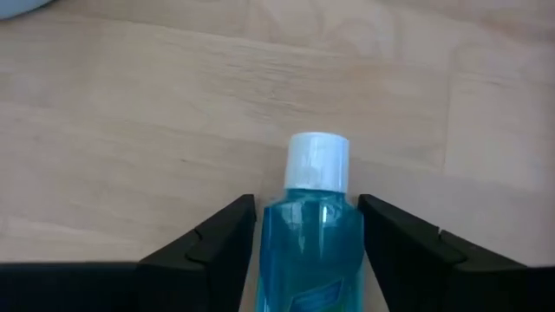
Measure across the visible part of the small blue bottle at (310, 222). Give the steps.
Real size ≈ 3.3 cm
Opposite edges: (263, 221), (362, 224)
Size in pixels = sqrt((362 - 263)^2 + (224 - 221)^2) = 99 px
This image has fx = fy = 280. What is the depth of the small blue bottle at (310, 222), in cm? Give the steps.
Depth = focal length * real size / size in pixels = 280 * 3.3 / 99 = 9.3 cm
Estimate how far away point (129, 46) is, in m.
0.102
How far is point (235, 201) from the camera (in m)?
0.094
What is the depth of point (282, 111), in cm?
9.8
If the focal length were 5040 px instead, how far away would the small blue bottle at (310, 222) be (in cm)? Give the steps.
Depth = focal length * real size / size in pixels = 5040 * 3.3 / 99 = 168.0 cm
